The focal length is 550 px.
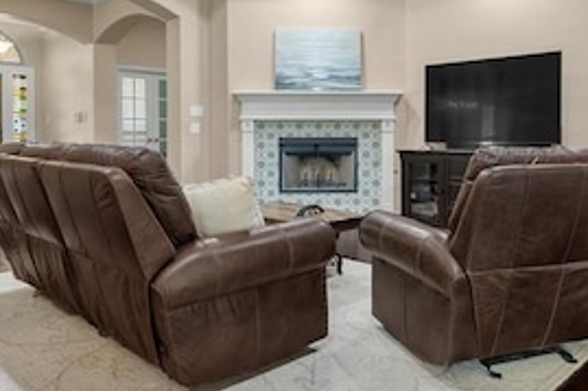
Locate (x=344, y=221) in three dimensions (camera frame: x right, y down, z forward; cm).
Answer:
(37, 16, 375)

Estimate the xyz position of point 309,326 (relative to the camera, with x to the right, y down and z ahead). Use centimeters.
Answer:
(9, 56, 251)

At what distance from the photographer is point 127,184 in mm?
2070

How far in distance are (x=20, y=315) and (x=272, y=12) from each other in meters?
4.15

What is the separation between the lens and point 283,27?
6.11 metres

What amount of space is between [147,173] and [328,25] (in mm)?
4436

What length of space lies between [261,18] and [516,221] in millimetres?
4759

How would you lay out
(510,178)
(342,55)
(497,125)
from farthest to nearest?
(342,55)
(497,125)
(510,178)

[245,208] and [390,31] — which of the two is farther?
[390,31]

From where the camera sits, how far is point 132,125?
29.6ft

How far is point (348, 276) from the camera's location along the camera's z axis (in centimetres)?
379

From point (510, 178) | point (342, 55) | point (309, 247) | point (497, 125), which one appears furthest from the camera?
point (342, 55)

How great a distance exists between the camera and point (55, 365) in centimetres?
260

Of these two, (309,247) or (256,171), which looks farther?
(256,171)

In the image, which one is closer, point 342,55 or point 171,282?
point 171,282

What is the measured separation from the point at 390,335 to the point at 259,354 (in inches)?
28.3

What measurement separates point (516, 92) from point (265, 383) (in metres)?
3.81

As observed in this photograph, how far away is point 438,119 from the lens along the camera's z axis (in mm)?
5613

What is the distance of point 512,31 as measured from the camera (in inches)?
200

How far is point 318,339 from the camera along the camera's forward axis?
8.48 feet

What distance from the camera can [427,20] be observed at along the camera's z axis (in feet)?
18.9

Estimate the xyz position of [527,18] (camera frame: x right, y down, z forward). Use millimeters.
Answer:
(2288, -1724, 4942)

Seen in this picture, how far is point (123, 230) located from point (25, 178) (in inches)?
37.2
